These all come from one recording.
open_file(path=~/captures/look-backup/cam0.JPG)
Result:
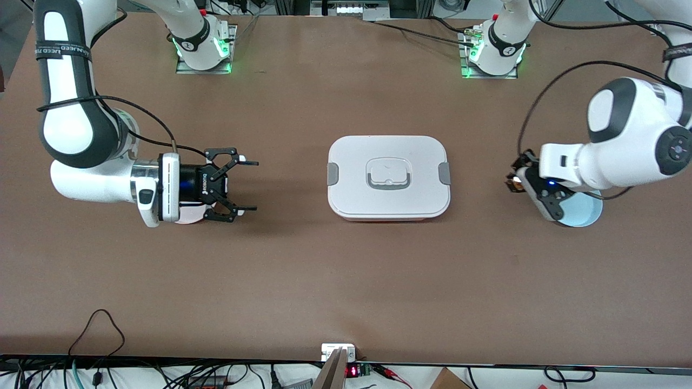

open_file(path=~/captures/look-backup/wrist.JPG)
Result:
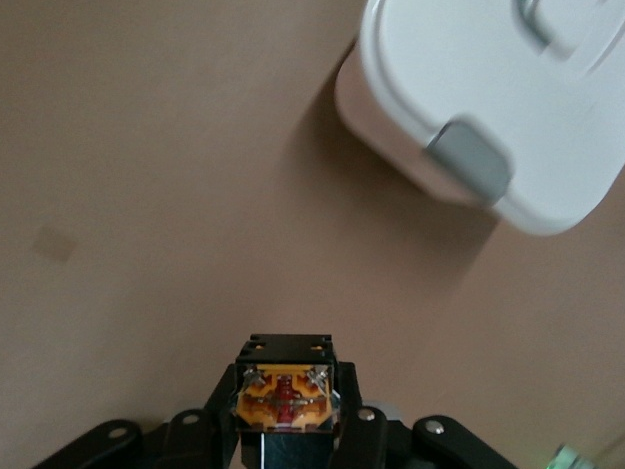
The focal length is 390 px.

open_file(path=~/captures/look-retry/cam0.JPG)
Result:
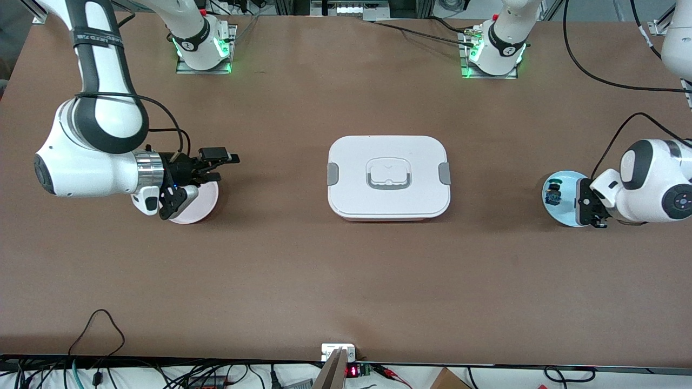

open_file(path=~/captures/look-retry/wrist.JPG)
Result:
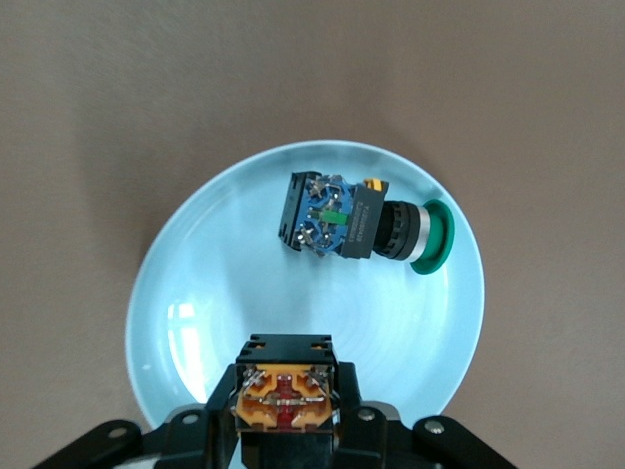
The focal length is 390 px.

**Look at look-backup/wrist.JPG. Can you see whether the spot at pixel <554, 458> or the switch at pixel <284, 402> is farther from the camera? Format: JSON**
{"answer": "spot at pixel <554, 458>"}

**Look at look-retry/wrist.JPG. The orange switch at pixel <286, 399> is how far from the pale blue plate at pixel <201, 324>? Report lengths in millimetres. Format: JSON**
{"answer_mm": 81}

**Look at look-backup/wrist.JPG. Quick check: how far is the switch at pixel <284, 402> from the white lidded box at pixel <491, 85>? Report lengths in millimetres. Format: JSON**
{"answer_mm": 240}

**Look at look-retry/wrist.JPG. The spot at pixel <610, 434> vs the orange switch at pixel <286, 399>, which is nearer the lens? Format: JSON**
{"answer": "orange switch at pixel <286, 399>"}

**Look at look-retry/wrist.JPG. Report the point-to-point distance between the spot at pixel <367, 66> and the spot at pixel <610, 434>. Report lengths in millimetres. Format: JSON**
{"answer_mm": 340}

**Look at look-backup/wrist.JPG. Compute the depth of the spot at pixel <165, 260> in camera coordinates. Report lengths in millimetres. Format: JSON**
{"answer_mm": 360}

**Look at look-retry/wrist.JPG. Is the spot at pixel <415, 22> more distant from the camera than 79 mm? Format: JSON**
{"answer": true}

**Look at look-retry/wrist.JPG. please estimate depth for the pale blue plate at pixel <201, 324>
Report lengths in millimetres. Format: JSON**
{"answer_mm": 192}

